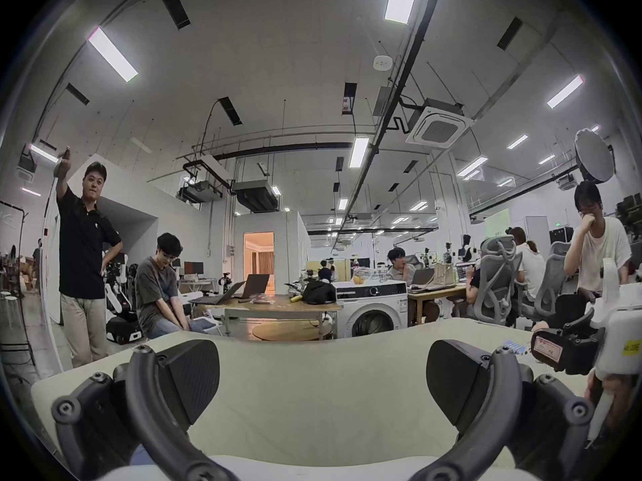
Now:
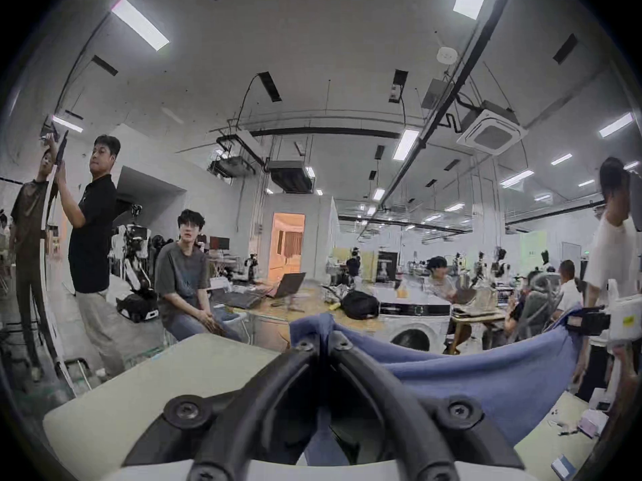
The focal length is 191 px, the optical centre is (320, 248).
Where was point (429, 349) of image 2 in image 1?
[394, 328]
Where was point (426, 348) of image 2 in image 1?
[391, 328]
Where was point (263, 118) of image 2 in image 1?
[225, 142]
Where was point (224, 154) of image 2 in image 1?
[191, 180]
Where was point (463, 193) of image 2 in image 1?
[423, 191]
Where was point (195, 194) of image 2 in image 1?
[166, 221]
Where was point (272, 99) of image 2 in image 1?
[233, 123]
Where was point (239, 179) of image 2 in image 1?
[207, 204]
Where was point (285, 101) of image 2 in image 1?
[245, 124]
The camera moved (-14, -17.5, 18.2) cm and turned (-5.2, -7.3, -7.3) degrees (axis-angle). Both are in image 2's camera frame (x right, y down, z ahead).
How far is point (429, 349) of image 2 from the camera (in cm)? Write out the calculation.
In image 1: (394, 328)
Lens distortion: too large to triangulate
Depth ≈ 119.6 cm
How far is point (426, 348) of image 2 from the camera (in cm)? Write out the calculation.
In image 1: (391, 328)
Lens distortion: too large to triangulate
Depth ≈ 121.0 cm
